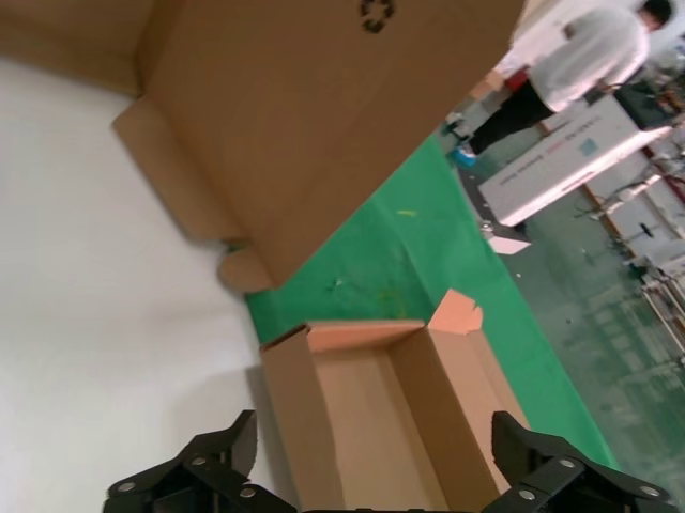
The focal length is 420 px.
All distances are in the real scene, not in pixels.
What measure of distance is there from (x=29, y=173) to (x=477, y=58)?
1.037 feet

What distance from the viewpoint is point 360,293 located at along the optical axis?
0.465 meters

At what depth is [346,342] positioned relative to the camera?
0.367 m

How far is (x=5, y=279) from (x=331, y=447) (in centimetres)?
23.5

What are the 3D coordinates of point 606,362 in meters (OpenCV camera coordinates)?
(2.245, 0.894, 3.566)

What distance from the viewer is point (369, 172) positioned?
0.286 metres

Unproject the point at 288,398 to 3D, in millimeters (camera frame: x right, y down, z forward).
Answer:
(-40, 100, 299)

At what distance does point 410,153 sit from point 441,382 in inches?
9.30

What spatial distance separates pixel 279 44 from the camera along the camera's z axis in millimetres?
302

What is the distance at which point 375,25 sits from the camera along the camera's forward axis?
26.0 cm

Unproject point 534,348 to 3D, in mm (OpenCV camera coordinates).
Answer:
(319, 152, 702)

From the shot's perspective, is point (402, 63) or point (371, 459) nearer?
point (402, 63)

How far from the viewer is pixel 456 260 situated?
676 millimetres

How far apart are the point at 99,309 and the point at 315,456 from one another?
0.590 ft

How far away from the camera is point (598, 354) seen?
140.14 inches

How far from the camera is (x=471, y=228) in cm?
78.3

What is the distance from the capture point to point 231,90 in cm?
33.8

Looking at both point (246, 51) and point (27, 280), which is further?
point (246, 51)

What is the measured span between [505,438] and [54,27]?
0.463 metres

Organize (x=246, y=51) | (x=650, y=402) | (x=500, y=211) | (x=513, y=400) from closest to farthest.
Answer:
(x=246, y=51), (x=513, y=400), (x=500, y=211), (x=650, y=402)

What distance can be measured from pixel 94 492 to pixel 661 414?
15.841 ft

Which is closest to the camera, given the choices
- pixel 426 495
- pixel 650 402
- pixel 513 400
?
pixel 426 495

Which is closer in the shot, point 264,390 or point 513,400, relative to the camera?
point 264,390
